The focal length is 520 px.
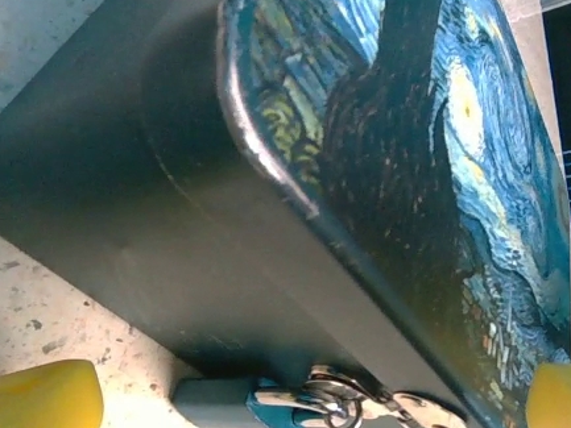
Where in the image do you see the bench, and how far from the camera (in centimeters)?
[4,4], 11.2 centimeters

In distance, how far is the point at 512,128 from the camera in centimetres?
14.9

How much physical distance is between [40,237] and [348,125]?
0.06m

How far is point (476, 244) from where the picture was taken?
110 millimetres

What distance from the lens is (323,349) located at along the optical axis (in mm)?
98

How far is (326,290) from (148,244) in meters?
0.03

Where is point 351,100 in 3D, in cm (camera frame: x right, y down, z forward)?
(1.0, -1.6, 7.4)

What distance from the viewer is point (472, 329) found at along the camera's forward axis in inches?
3.99

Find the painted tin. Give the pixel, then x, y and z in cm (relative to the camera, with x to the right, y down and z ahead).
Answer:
(412, 149), at (2.2, -1.1, 8.9)

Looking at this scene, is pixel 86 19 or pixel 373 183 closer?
pixel 373 183

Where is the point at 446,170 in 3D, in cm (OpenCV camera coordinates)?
(3.2, -0.9, 10.1)

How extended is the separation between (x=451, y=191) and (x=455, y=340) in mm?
29

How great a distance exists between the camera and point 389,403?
0.346 feet

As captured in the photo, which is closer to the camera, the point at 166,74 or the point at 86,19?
the point at 166,74

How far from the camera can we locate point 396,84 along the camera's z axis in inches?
3.45

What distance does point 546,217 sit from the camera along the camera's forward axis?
168 millimetres

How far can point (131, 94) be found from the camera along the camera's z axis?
0.07m

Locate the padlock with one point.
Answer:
[230, 403]

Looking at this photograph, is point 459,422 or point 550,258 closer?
point 459,422

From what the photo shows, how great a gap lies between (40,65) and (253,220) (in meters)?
0.08
